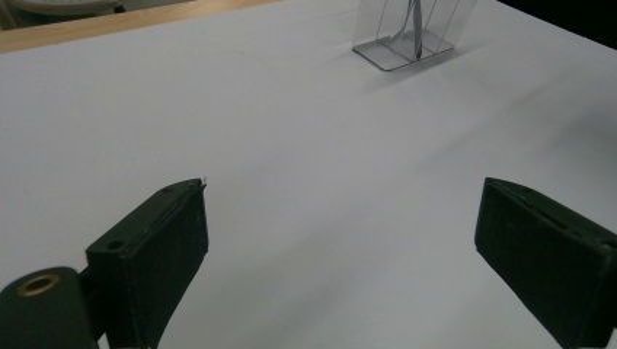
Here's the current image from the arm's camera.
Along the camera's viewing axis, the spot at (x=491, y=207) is 0.089 m out.
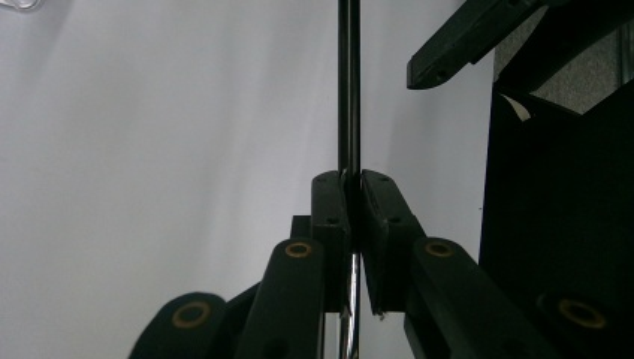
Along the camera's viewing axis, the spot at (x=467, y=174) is 0.209 m out.
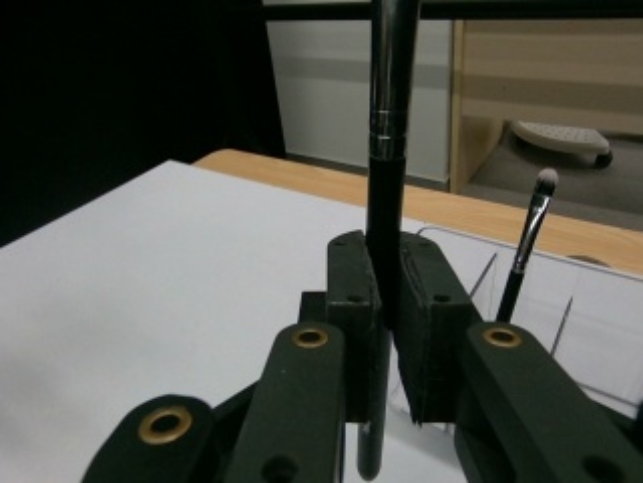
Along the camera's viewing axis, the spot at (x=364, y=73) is 1.499 m out.
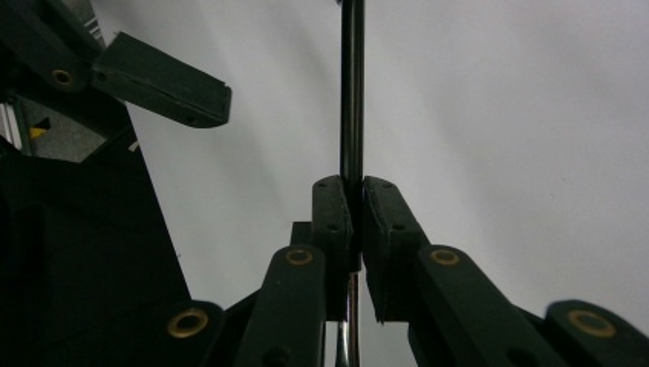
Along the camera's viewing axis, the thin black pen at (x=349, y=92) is 0.085 m out.
